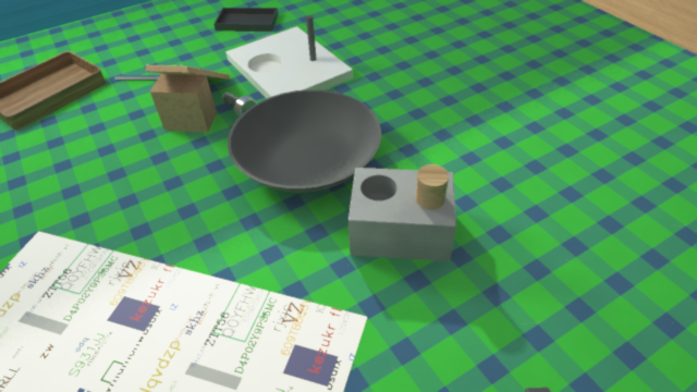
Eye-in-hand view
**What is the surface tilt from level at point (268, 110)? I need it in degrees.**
55 deg

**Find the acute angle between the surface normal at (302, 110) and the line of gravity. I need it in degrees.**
45 deg

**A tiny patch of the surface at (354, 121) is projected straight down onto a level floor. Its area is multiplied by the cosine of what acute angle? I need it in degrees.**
46 deg

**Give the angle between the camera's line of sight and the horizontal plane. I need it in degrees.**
46 deg

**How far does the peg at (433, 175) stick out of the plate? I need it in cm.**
2.5 cm

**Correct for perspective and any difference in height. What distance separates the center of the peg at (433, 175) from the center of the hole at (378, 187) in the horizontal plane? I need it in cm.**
4.1 cm

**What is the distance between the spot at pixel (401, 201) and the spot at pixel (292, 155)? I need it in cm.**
14.6 cm

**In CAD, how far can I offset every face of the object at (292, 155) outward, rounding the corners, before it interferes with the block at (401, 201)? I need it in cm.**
0.4 cm

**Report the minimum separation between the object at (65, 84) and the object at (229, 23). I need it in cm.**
15.7 cm

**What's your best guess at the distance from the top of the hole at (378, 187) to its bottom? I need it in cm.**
2.1 cm

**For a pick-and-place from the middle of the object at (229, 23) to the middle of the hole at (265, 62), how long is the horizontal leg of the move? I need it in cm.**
12.7 cm

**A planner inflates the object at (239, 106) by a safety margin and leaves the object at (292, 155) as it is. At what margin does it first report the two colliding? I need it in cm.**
2.5 cm

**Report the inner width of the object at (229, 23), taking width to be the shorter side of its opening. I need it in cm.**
4.2 cm

